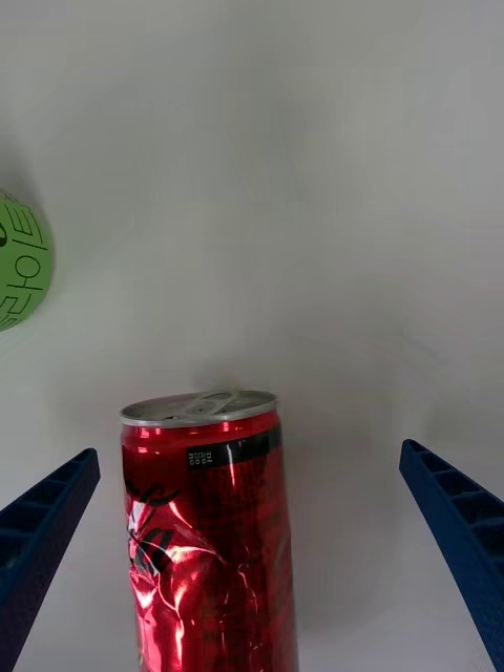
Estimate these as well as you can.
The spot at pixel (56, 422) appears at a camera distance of 17.9 centimeters.
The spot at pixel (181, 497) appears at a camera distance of 11.3 centimeters.
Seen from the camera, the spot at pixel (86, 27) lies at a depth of 17.3 centimeters.
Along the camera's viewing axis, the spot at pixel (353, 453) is 15.5 centimeters out.
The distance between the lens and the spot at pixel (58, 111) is 17.6 centimeters.
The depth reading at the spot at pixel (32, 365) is 18.1 centimeters.
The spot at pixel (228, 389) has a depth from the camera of 16.2 centimeters.
